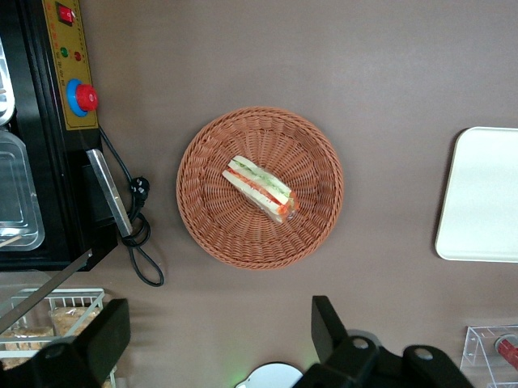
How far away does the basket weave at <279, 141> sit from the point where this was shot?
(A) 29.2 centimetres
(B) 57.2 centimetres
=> B
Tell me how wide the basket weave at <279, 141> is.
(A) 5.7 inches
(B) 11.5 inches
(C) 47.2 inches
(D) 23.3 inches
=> B
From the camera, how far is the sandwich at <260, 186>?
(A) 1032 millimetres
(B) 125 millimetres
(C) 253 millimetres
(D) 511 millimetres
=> D
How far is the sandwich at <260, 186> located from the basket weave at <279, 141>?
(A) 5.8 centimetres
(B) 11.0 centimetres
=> B
